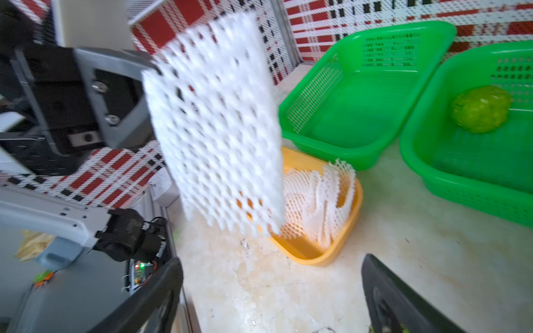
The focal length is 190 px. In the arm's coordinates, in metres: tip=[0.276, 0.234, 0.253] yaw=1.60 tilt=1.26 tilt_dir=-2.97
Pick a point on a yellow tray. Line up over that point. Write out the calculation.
Yellow tray: pixel (302, 250)
Spot straight below the gripper: (339, 325)
Offset right in the picture ≈ -0.039 m
Offset up in the picture ≈ 0.099 m
Picture right, in the arm's axes = (cos(yaw), sin(yaw)) = (cos(1.60), sin(1.60)) = (-0.029, 1.000)
Picture up, in the arm's axes = (-sin(yaw), cos(yaw)) = (-1.000, -0.029)
Move = offset right · picture right + offset up · picture up = -0.039 · (-0.029, 1.000) + 0.099 · (-1.000, -0.029) = (-0.098, -0.042) m
New position = tip + move = (0.276, 0.234) + (-0.098, -0.042) = (0.178, 0.192) m
Length of the move = √((-0.098)² + (-0.042)²) = 0.107 m
Already lined up (within 0.02 m)? 0.107 ≥ 0.02, so no
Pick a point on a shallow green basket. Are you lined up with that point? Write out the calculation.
Shallow green basket: pixel (474, 169)
Spot straight below the gripper: (339, 325)
Offset right in the picture ≈ 0.250 m
Offset up in the picture ≈ 0.170 m
Picture right, in the arm's axes = (cos(yaw), sin(yaw)) = (cos(1.60), sin(1.60)) = (-0.029, 1.000)
Picture up, in the arm's axes = (-sin(yaw), cos(yaw)) = (-1.000, -0.029)
Move = offset right · picture right + offset up · picture up = 0.250 · (-0.029, 1.000) + 0.170 · (-1.000, -0.029) = (-0.177, 0.245) m
New position = tip + move = (0.276, 0.234) + (-0.177, 0.245) = (0.099, 0.479) m
Length of the move = √((-0.177)² + 0.245²) = 0.302 m
Lined up (within 0.02 m)? 0.302 ≥ 0.02, so no
